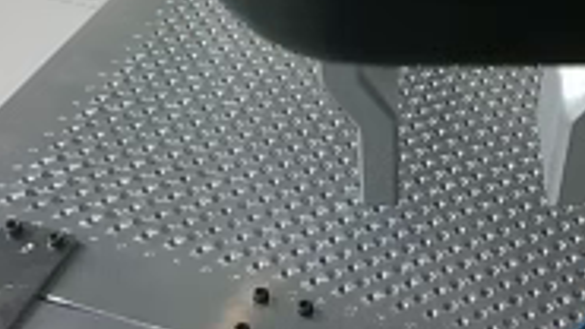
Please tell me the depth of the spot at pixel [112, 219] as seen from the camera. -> ~673 millimeters.
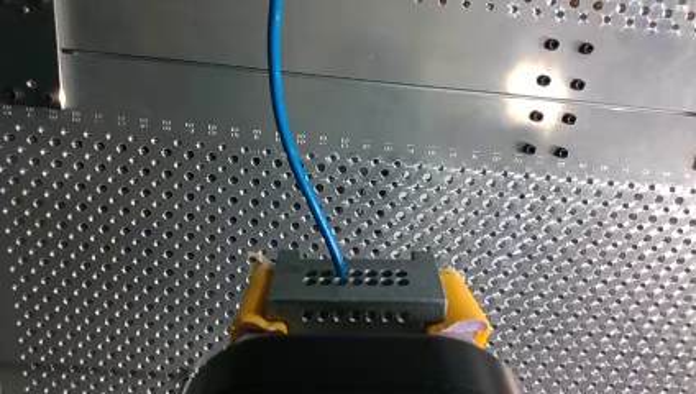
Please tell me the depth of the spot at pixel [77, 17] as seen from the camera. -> ~412 millimeters.
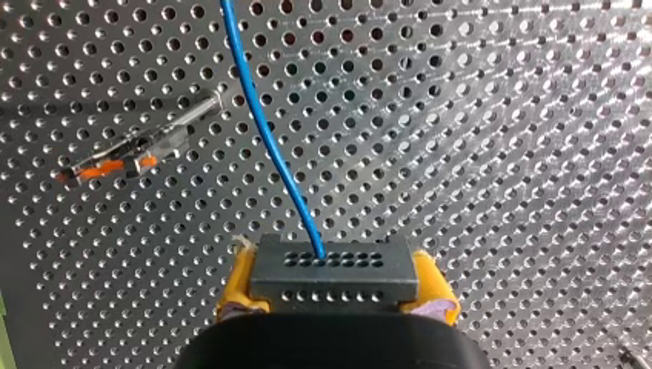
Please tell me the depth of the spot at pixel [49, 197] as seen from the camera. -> ~367 millimeters.
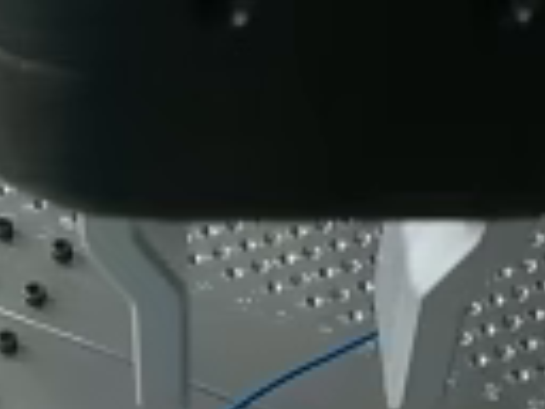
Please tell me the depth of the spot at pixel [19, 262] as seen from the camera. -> ~588 millimeters.
